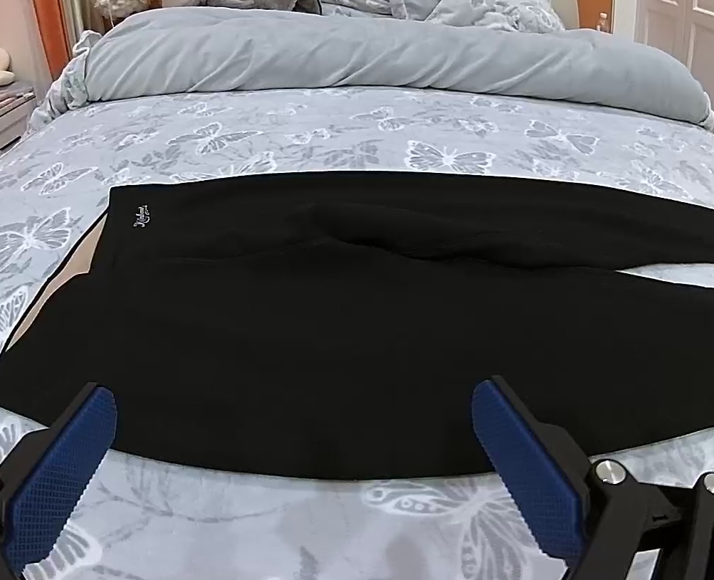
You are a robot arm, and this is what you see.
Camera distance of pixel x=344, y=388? approximately 28.2 centimetres
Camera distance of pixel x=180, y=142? approximately 65.6 centimetres
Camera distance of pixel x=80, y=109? approximately 90.0 centimetres
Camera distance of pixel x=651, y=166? approximately 60.6 centimetres
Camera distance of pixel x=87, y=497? approximately 21.3 centimetres
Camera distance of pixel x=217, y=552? approximately 20.1 centimetres
